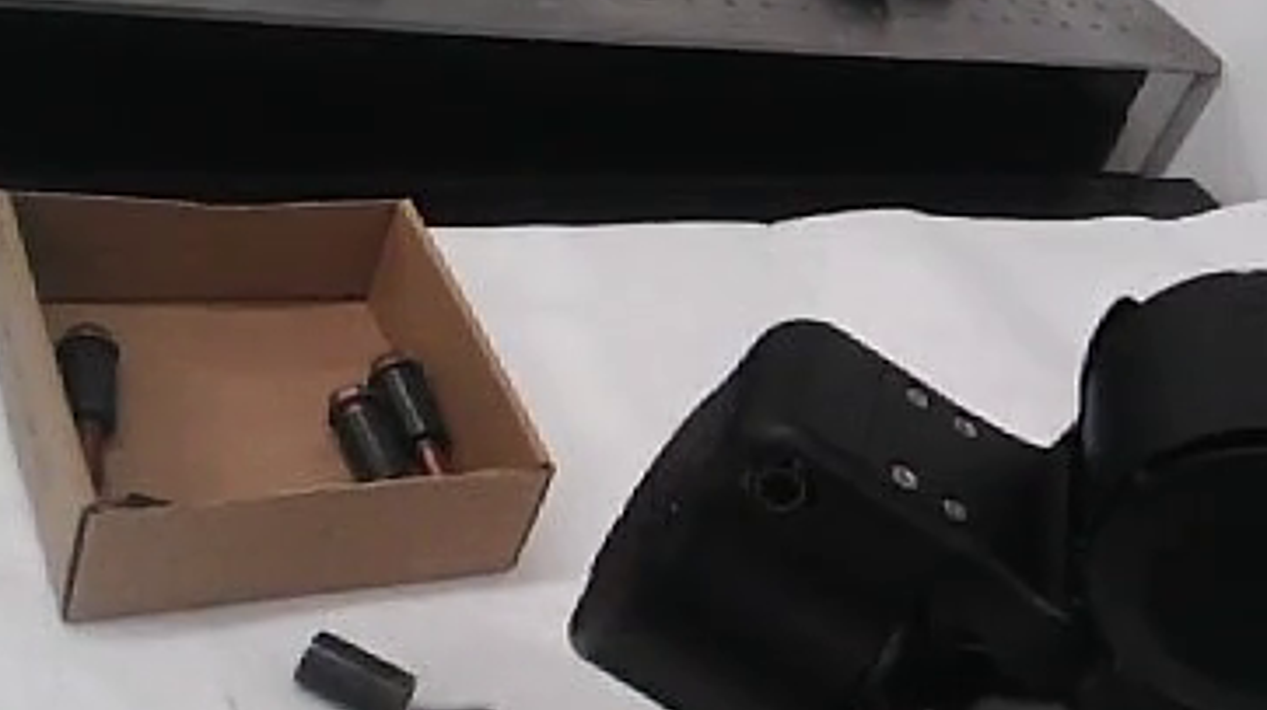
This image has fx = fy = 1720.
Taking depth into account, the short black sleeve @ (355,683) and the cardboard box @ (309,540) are 4.6 centimeters apart.
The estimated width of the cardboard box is 15.7 centimeters.
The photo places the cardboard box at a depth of 53.2 centimeters.
